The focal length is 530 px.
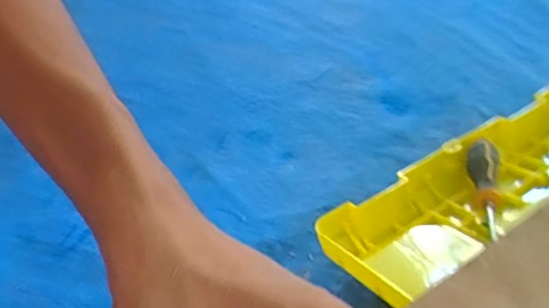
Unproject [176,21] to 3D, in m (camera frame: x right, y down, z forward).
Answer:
(-0.168, -0.228, 0.913)

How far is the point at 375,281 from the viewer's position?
0.47 meters

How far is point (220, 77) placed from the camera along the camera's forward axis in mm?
780

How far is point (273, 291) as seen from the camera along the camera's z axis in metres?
0.18

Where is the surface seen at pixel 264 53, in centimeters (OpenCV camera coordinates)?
(-1.5, -15.3, 81.1)

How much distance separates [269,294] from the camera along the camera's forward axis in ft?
0.60

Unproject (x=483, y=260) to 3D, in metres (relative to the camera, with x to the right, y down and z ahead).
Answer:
(0.147, 0.075, 0.374)

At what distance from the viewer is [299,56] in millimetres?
816

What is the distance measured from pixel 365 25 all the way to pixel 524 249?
599 millimetres

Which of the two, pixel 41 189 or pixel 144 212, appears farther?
pixel 41 189

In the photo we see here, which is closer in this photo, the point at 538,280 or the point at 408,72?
the point at 538,280

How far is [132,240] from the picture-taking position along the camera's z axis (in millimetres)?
187

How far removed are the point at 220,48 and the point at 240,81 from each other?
9.1cm

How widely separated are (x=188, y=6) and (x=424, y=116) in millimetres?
446

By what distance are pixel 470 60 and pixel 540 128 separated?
0.726 ft

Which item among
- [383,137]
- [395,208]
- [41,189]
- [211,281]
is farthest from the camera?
[383,137]

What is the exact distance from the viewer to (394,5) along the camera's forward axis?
96.4 cm

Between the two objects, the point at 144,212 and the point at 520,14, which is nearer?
the point at 144,212

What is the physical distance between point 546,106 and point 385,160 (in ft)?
0.68

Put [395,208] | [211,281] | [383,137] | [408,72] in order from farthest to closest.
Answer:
[408,72] > [383,137] > [395,208] > [211,281]

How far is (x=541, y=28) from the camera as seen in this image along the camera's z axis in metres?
0.93

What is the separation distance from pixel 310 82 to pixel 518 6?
1.623 feet

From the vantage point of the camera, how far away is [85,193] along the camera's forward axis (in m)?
0.21
